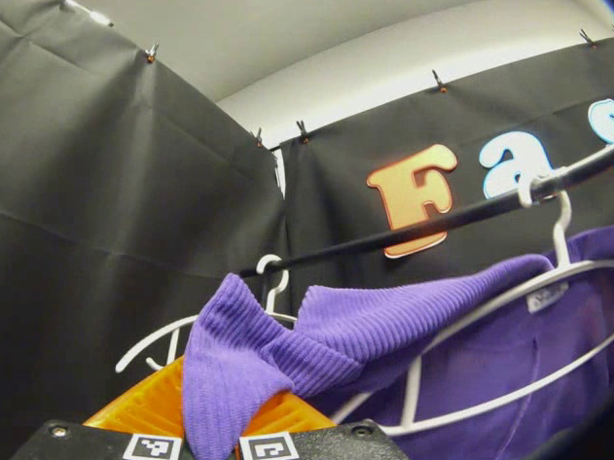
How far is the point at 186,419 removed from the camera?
8.7cm

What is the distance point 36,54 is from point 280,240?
3.062 feet

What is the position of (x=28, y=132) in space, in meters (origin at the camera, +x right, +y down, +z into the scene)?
(-0.431, -0.175, 0.323)

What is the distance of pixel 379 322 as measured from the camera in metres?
0.14

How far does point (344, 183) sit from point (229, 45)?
1764mm

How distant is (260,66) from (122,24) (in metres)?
1.16

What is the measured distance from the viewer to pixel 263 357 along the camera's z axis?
0.14m

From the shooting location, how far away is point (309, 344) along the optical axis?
0.451 ft

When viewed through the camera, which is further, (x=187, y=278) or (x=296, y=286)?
(x=296, y=286)

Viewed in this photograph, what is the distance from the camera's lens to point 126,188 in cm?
51.4

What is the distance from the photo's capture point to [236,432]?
8.5 cm

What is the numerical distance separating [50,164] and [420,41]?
6.988 ft

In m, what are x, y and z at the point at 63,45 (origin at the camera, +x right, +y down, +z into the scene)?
(-0.480, -0.453, 0.392)

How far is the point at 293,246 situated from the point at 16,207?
84.6 cm

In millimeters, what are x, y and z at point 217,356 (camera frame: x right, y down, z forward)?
(-35, 64, 123)

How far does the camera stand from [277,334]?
0.14m

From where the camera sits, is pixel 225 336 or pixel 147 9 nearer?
pixel 225 336

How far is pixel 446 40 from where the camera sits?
144.9 centimetres

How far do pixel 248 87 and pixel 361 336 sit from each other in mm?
2729

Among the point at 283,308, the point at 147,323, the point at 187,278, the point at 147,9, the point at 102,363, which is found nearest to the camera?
the point at 102,363

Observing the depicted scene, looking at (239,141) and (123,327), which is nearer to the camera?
(123,327)

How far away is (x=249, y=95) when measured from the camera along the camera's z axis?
237.1cm

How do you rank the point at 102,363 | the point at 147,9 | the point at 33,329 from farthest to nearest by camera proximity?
the point at 147,9 > the point at 102,363 > the point at 33,329
